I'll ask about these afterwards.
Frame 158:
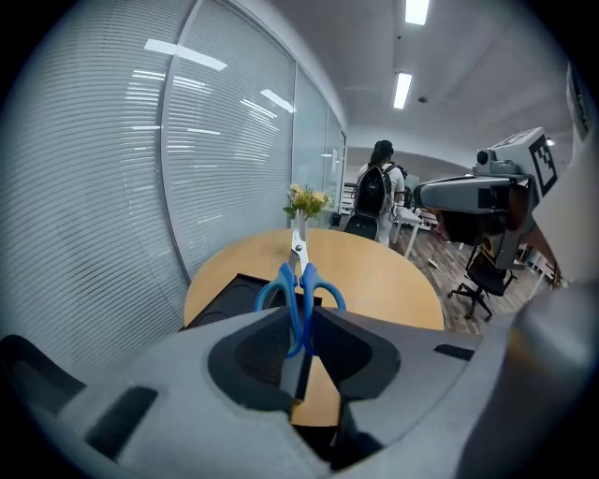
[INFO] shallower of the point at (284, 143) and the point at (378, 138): The point at (284, 143).
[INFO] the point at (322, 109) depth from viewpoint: 5.2 feet.
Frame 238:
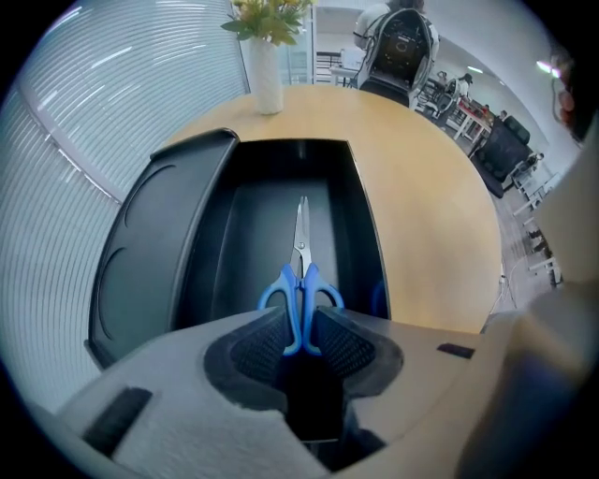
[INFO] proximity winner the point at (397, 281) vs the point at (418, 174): The point at (397, 281).
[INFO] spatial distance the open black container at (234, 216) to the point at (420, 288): 0.7 feet.
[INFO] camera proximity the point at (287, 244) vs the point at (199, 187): The point at (199, 187).
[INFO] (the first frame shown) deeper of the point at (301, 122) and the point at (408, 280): The point at (301, 122).
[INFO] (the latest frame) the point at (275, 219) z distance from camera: 0.5 feet.
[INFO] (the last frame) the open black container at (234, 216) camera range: 0.5 feet.
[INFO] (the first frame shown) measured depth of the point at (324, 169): 7.1 feet.
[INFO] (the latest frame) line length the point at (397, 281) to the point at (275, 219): 0.5 feet.
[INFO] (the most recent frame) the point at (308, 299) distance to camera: 0.4 feet.
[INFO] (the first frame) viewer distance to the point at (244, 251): 2.4 feet.
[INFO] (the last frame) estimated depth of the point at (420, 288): 0.4 feet.
